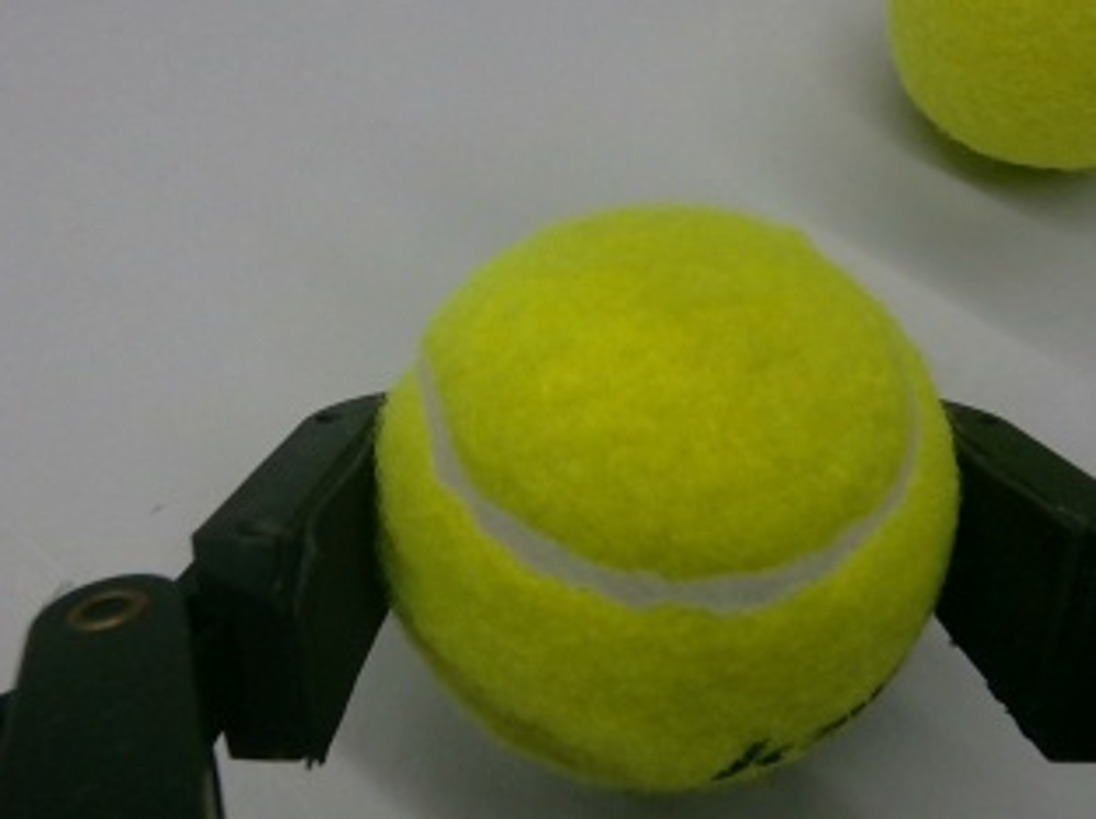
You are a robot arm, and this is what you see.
Grasp planning: width of the tennis ball near <670, 467> in cm?
5.7cm wide.

Find the distance between the tennis ball near <670, 467> and the camera. I need it in cm.
That's 6.6cm.

